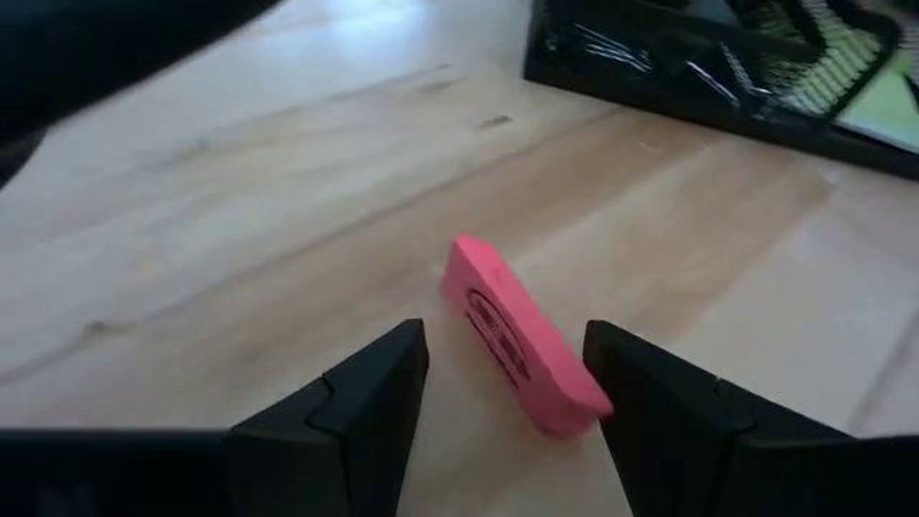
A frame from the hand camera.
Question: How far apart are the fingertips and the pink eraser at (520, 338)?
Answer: The fingertips are 0.016 m from the pink eraser at (520, 338).

